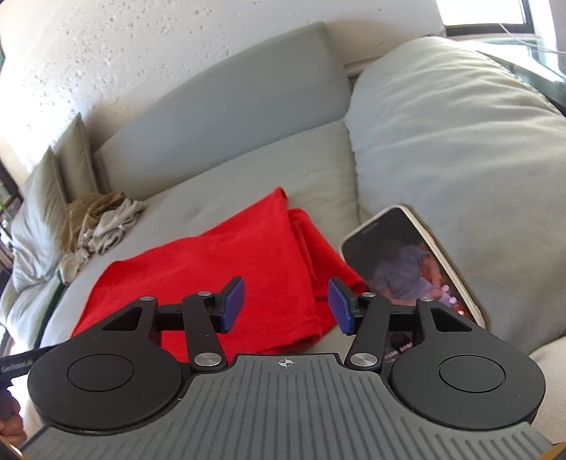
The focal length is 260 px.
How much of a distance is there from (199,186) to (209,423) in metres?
0.601

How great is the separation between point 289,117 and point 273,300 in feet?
1.568

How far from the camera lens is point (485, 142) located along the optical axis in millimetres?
189

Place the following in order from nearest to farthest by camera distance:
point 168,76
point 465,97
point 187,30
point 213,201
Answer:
point 465,97
point 213,201
point 187,30
point 168,76

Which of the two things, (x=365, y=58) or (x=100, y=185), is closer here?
(x=365, y=58)

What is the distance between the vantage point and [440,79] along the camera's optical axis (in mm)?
291

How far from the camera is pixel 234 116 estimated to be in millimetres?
612

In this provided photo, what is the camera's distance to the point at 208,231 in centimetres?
40.7

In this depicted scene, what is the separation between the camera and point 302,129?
58.4 centimetres

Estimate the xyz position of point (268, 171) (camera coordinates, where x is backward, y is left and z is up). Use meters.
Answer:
(-0.492, 0.040, 0.099)

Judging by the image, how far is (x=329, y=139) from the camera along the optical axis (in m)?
0.492

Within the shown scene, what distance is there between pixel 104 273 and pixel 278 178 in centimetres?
37.2

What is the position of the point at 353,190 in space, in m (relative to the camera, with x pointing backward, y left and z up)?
(-0.366, -0.090, 0.048)

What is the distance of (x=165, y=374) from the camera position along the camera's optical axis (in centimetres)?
4.9

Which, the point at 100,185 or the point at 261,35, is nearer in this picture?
the point at 261,35

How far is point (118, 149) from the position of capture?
75.2 cm

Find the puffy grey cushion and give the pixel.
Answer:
[460, 141]

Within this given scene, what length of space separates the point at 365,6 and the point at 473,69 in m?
0.436
